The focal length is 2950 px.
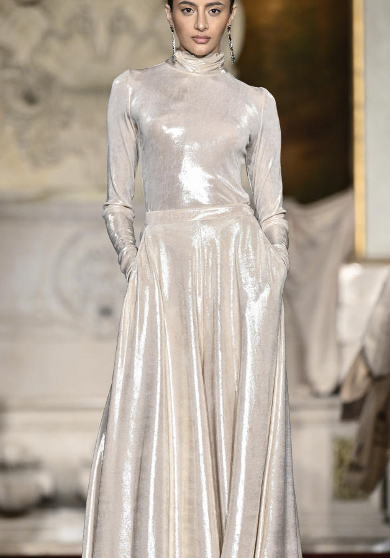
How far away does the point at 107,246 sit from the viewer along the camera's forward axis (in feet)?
60.3

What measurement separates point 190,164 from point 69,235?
10.9 meters

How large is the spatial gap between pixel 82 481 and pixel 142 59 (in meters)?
2.81

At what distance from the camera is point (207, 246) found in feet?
25.0

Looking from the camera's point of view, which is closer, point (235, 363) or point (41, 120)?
point (235, 363)

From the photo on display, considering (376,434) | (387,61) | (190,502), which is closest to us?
(190,502)

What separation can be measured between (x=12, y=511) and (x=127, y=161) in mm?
10289

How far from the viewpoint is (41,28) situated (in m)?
18.9

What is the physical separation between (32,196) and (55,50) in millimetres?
1123

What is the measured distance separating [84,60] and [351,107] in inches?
73.5

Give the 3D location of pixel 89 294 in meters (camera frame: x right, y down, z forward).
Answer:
(-0.66, 0.10, 18.45)

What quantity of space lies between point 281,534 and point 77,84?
1168cm

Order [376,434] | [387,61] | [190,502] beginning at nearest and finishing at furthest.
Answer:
[190,502] → [376,434] → [387,61]

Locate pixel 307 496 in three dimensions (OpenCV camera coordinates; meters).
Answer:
(0.69, 1.34, 18.08)

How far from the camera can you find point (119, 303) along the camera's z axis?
18.6m

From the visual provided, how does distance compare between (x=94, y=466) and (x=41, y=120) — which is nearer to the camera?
(x=94, y=466)

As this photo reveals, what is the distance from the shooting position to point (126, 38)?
61.8 feet

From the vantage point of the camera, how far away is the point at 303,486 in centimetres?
1818

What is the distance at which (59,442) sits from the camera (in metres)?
18.1

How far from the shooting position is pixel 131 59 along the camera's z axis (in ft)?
61.9

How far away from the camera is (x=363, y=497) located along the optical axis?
17.9 metres

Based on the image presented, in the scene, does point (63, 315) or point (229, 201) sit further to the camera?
point (63, 315)

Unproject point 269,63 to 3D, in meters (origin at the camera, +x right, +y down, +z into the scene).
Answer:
(0.50, -1.45, 19.88)
